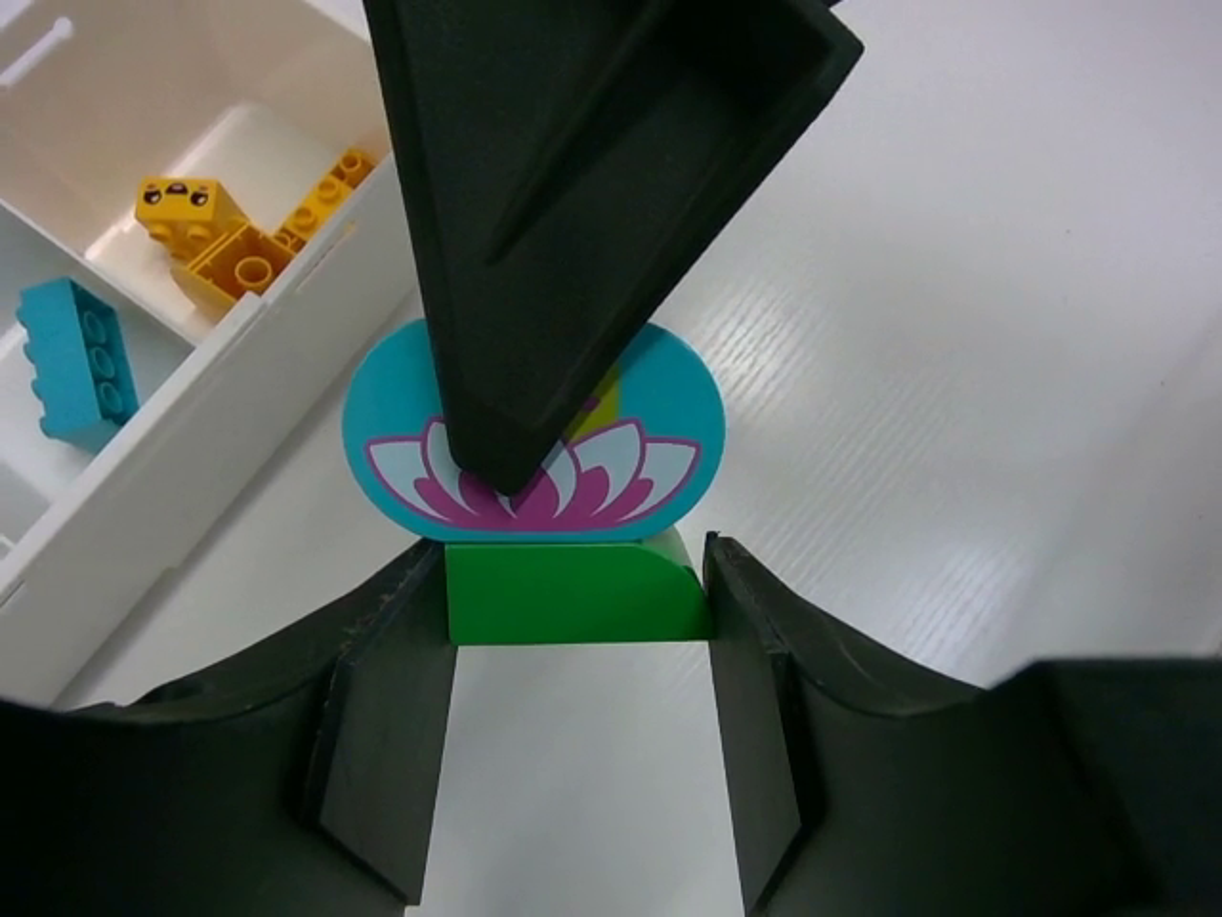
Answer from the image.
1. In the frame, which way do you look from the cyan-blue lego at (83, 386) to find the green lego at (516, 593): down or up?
down
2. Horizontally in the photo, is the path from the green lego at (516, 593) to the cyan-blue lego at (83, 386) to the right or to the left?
left
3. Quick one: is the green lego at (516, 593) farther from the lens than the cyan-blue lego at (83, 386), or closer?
closer
